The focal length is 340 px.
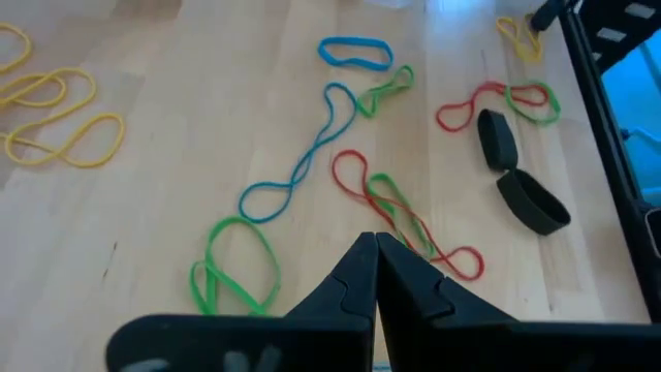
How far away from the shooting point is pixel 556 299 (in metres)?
0.25

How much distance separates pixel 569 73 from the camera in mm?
378

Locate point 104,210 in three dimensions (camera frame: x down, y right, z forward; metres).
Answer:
(0.013, -0.144, 0.209)

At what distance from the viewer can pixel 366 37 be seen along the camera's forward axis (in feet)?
1.08

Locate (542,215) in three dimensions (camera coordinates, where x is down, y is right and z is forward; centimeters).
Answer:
(2.0, 16.4, 26.0)

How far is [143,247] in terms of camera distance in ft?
0.67

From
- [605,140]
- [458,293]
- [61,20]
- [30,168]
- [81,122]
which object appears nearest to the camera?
[458,293]

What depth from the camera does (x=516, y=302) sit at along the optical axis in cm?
24.3

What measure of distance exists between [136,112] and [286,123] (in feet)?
0.36

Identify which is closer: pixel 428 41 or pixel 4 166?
pixel 4 166

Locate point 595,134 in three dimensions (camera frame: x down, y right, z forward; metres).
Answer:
(-0.058, 0.277, 0.350)

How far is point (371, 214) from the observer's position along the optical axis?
9.77 inches

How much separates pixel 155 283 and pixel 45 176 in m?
0.10

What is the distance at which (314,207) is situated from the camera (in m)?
0.24

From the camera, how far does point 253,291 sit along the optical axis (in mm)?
208

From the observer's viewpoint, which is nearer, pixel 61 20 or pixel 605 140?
pixel 61 20

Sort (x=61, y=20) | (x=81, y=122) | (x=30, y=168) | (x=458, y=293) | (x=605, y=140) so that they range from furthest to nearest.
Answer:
(x=605, y=140), (x=61, y=20), (x=81, y=122), (x=30, y=168), (x=458, y=293)

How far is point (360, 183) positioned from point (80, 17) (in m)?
0.26

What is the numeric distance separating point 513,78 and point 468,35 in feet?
0.22

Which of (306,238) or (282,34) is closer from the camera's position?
(306,238)

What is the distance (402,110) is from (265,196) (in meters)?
0.15

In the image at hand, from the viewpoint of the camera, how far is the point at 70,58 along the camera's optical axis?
0.821 feet

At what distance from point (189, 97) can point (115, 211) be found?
0.331 ft
